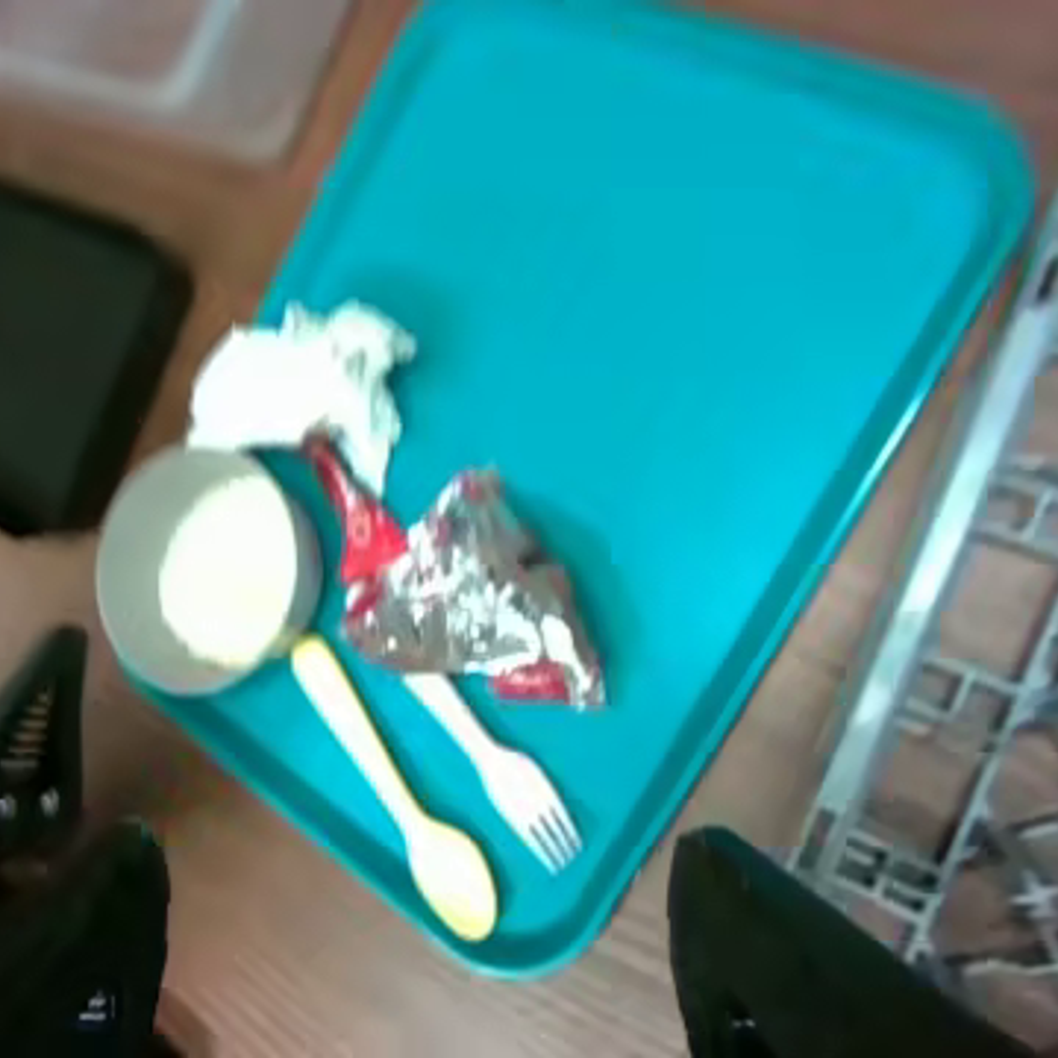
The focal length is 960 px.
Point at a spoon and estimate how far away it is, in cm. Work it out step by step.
Position in the image: (398, 794)
Edge pixels: (315, 636), (481, 926)
Apparent size = √((481 - 315)² + (926 - 636)²) = 334 px
Actual size ≈ 15.5 cm
Distance from the camera = focal length · actual size / apparent size = 960 · 15.5 / 334 = 44.6 cm
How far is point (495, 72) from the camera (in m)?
0.48
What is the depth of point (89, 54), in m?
0.61
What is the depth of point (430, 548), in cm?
44.8
